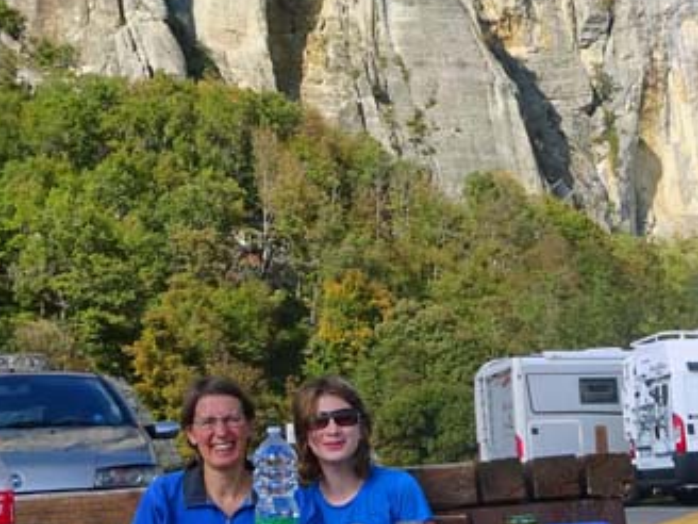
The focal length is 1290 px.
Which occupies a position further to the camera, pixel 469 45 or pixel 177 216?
pixel 469 45

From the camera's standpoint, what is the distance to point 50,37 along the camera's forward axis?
218 ft

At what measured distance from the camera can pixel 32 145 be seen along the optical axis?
60.8m

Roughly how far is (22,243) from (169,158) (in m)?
9.35

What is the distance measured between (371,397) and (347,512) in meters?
43.8

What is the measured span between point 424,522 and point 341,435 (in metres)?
0.48

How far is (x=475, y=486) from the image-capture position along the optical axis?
4245 mm

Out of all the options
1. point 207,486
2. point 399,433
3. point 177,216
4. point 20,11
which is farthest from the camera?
point 20,11

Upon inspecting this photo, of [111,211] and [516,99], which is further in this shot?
[516,99]

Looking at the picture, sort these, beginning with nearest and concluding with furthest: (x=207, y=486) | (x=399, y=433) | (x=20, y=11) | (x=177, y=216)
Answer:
1. (x=207, y=486)
2. (x=399, y=433)
3. (x=177, y=216)
4. (x=20, y=11)

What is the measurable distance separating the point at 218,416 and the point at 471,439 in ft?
136

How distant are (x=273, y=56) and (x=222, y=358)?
2909 cm

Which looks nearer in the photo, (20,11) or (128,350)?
(128,350)

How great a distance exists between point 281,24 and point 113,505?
72.2 metres

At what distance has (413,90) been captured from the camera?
7481 centimetres

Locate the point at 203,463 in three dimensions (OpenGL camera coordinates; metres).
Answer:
(-0.43, -0.60, -3.80)

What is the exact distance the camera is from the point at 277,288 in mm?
58021

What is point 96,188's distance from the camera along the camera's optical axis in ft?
186

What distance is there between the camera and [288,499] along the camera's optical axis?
139 inches

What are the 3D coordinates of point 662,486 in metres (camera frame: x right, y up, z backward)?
(5.07, -3.63, -20.77)

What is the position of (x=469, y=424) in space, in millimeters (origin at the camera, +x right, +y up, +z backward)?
(4203, -5694, -44943)

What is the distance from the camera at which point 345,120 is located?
72.0m

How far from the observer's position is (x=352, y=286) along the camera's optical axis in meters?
55.5
